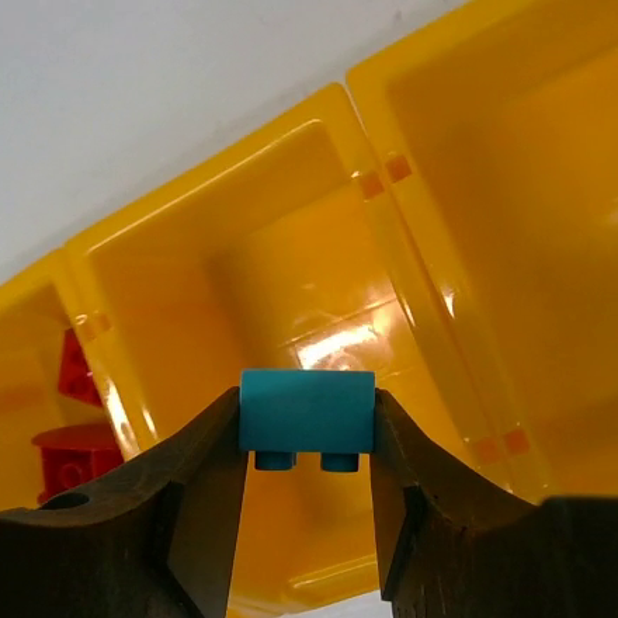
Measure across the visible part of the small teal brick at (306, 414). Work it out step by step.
Actual size ≈ 2.0 cm
Endpoints: (306, 370), (306, 451)
Size in pixels = 451 - 370 = 81 px
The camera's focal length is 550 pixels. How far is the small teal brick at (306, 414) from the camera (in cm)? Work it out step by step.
Depth = focal length × actual size / size in pixels = 550 × 2.0 / 81 = 13.6 cm
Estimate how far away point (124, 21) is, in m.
0.276
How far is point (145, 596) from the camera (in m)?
0.068
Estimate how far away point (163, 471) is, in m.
0.089
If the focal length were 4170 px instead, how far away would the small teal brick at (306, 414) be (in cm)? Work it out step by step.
Depth = focal length × actual size / size in pixels = 4170 × 2.0 / 81 = 103.0 cm
